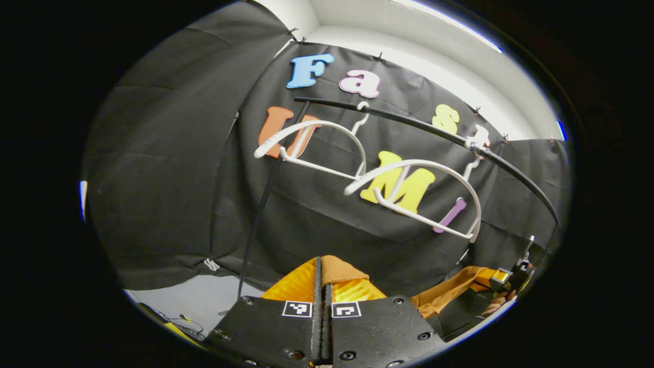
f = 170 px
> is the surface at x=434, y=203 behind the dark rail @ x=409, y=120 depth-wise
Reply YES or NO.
YES
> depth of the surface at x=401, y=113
It's about 26.2 in away.
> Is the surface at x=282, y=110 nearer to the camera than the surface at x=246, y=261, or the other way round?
The nearer one is the surface at x=246, y=261.
